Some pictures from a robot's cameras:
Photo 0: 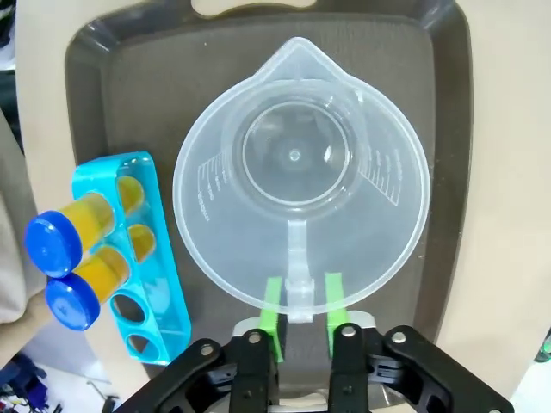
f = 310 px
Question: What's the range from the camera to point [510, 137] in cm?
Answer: 21 cm.

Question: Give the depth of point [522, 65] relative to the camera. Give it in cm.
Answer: 18 cm.

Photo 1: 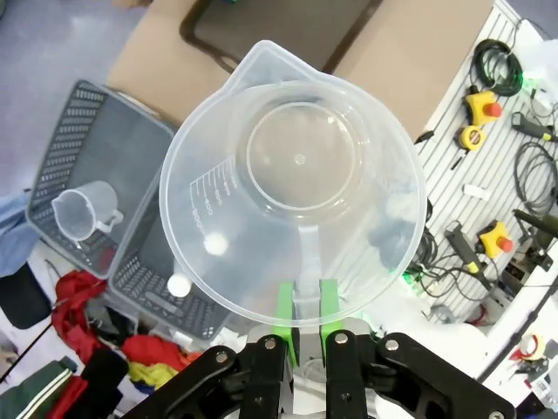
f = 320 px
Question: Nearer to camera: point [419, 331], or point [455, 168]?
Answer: Point [419, 331].

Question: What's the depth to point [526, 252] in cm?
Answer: 84 cm.

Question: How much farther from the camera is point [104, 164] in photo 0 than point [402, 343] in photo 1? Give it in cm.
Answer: 8 cm.

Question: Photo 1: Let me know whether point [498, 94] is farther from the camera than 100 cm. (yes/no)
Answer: No.

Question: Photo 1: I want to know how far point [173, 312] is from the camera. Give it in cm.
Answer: 57 cm.

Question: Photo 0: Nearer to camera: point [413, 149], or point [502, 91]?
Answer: Point [413, 149].

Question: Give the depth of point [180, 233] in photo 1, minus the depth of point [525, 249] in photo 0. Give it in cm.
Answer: -13 cm.

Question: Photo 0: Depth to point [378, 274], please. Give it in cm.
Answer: 11 cm.

